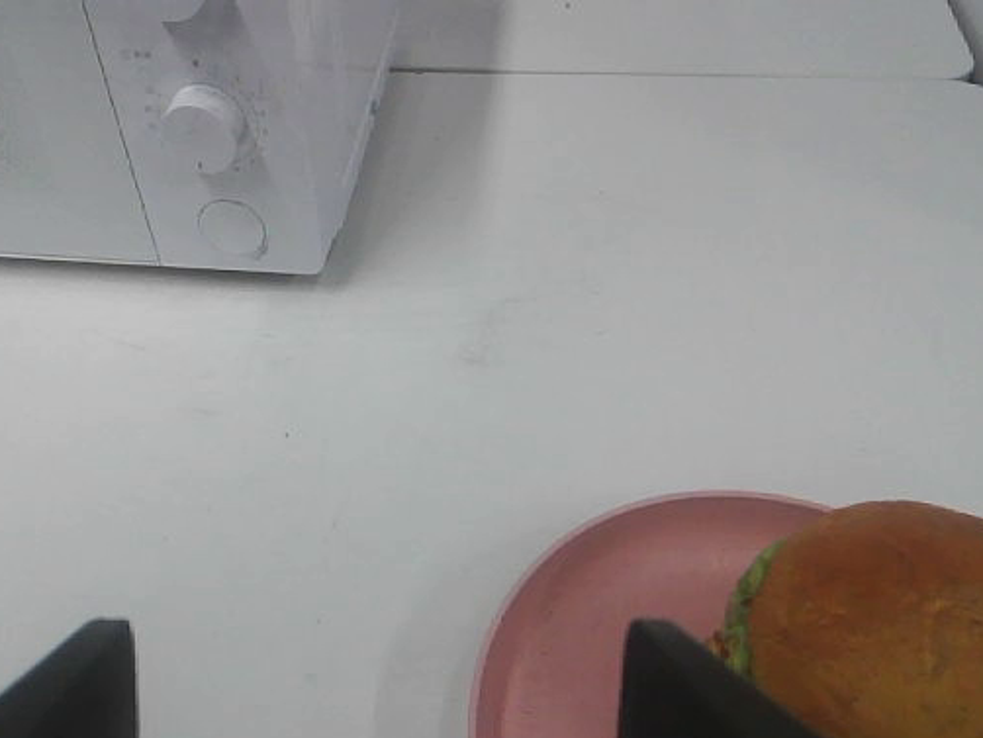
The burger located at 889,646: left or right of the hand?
right
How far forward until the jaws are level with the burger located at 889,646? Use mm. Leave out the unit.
134
